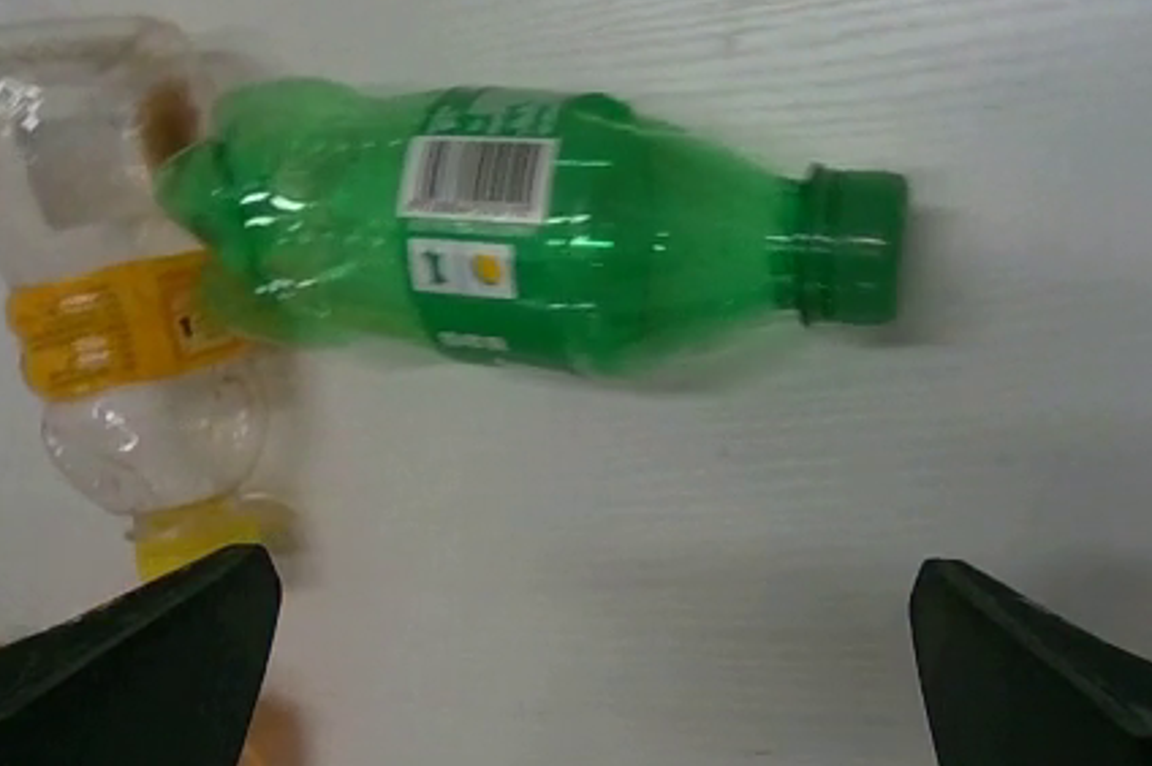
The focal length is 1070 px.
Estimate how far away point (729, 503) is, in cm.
26.6
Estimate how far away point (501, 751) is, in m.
0.31
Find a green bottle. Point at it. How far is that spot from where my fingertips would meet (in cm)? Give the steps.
Where the fingertips would meet: pixel (591, 585), depth ≈ 14.9 cm
Green bottle: pixel (555, 232), depth ≈ 20.1 cm
Ahead = object depth - fingertip depth = 20.1 - 14.9 = 5.2 cm
Right of the fingertips ≈ -0.9 cm
Down from the fingertips ≈ -6.1 cm
Distance = √(ahead² + right² + down²) = √(5.2² + (-0.9)² + (-6.1)²) = 8.1 cm
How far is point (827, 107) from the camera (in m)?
0.24
